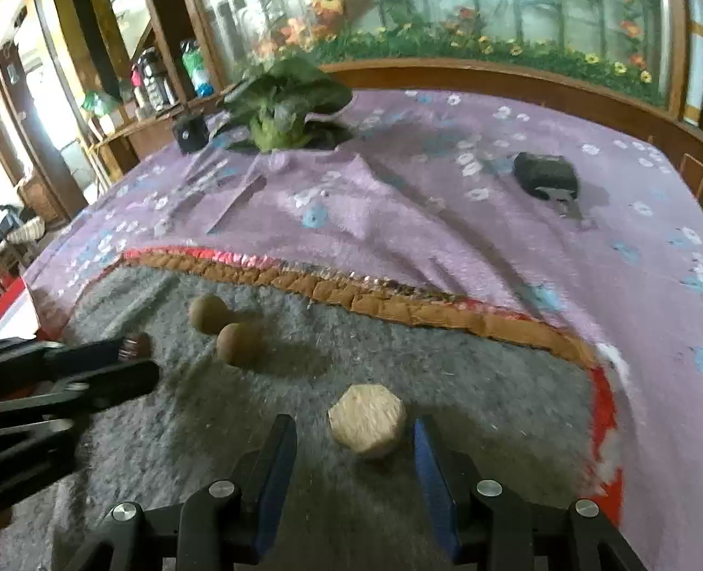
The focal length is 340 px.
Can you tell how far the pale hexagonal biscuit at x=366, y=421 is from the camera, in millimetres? 113 millimetres
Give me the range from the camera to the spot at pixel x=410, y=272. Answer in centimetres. 18.5 centimetres
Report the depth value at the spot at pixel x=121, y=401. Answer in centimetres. 11.8 centimetres
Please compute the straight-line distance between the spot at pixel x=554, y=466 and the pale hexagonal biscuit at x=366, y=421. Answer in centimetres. 7.9 centimetres
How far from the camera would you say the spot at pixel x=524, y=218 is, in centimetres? 21.9 centimetres
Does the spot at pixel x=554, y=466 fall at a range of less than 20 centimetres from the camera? yes
